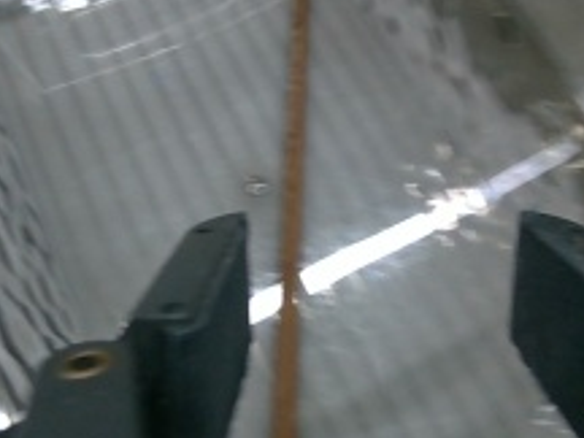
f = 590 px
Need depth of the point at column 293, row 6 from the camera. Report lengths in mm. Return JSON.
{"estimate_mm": 244}
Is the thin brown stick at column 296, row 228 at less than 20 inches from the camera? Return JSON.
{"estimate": true}
